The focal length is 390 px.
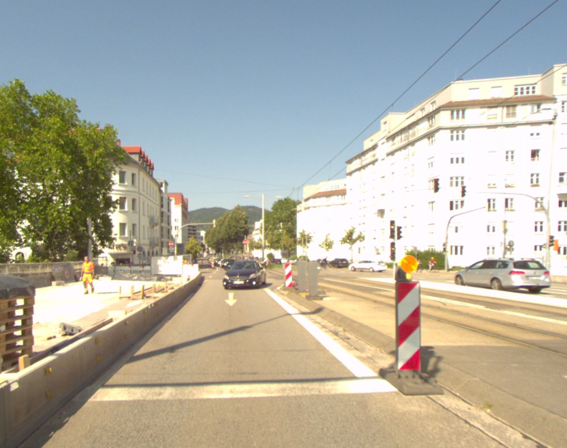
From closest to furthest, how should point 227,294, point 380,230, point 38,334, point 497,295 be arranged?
1. point 38,334
2. point 497,295
3. point 227,294
4. point 380,230

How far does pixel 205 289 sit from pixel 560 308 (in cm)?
1422

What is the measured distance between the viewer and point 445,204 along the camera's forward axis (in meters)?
51.7

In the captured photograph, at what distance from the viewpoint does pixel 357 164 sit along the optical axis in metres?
77.0

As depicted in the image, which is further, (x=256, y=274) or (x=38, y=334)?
(x=256, y=274)

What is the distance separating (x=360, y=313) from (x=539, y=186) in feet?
162

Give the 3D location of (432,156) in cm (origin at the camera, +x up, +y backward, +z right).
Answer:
(824, -5401, 1816)

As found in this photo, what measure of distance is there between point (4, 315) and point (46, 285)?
2056cm

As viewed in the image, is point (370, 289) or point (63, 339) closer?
point (63, 339)

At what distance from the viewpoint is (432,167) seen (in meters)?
54.0

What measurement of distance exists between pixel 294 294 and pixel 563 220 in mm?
47945

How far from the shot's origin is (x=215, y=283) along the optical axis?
24779 millimetres

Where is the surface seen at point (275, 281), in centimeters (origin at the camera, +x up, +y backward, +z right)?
(-373, -2481, -71)

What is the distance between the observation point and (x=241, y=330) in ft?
28.3

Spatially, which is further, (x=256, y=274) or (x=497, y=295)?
(x=256, y=274)

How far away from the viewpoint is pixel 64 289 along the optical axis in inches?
780

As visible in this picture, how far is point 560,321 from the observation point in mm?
9816

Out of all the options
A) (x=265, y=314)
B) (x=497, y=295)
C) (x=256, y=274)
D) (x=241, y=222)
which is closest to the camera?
(x=265, y=314)

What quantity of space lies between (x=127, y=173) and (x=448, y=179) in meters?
40.4

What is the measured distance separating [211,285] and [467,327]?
16320 millimetres

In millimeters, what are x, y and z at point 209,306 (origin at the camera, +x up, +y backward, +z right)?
(-2850, -12982, -2640)

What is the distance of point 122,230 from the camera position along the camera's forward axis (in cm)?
4940

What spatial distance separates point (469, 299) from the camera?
14091 mm
